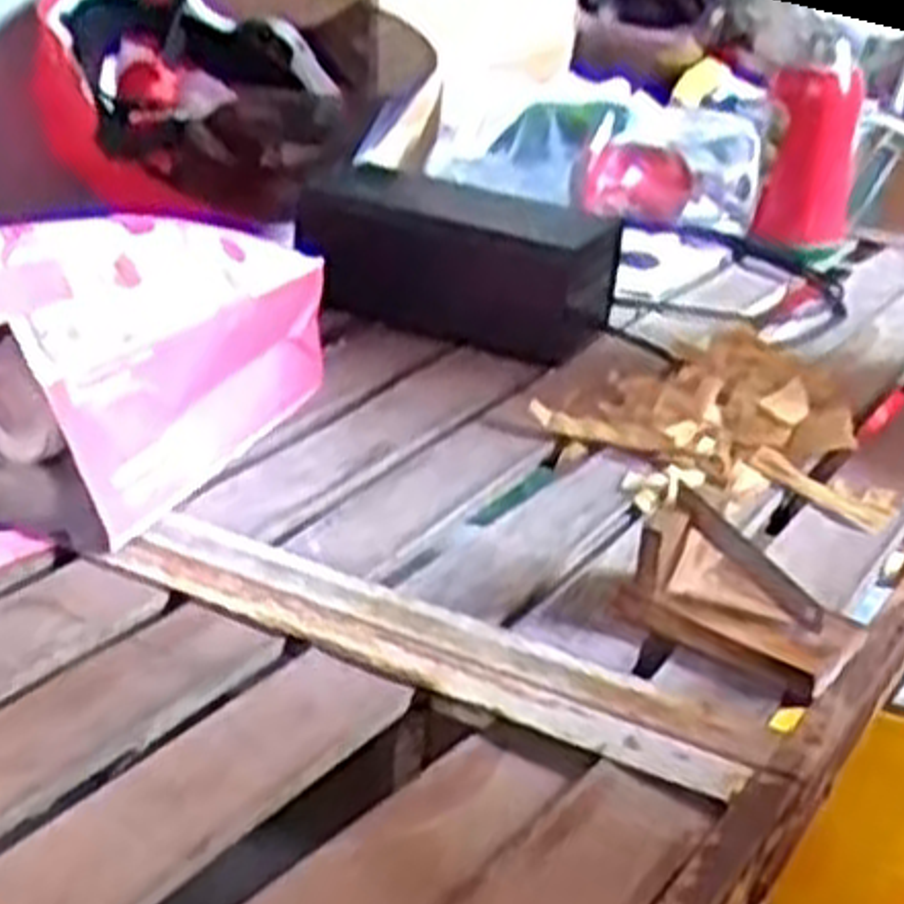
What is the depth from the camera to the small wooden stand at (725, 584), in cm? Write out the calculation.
Edge pixels: (643, 522), (835, 679)
True size across the line of sight ≈ 12.1 cm
Size in pixels = √((835 − 643)² + (679 − 522)²) = 248 px
Focal length ≈ 1510 px
Distance from the camera = focal length × true size ÷ size in pixels = 1510 × 12.1 ÷ 248 = 73.7 cm
